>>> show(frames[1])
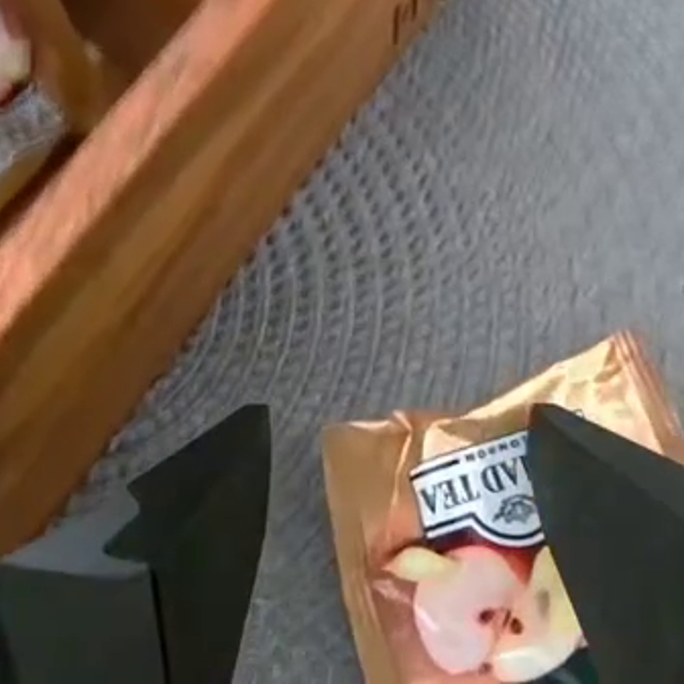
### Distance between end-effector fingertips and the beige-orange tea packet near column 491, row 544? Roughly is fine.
roughly 2 cm

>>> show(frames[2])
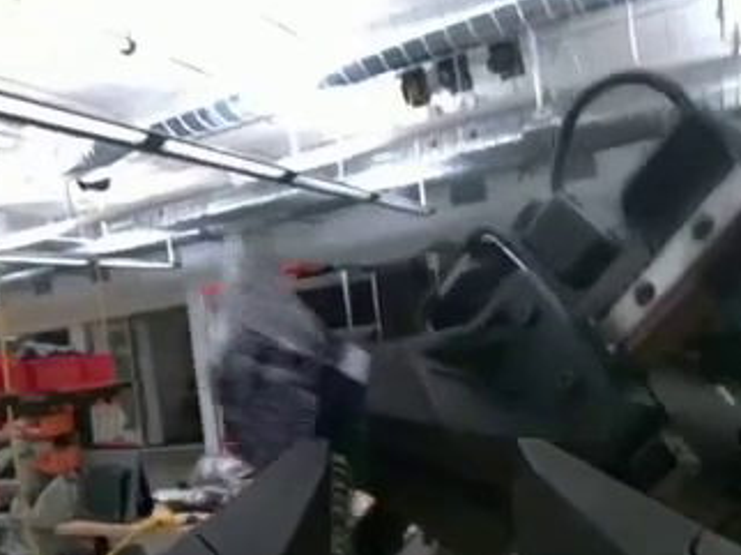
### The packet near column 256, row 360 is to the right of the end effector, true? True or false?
false

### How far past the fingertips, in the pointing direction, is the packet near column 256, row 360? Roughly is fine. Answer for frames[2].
roughly 6 cm

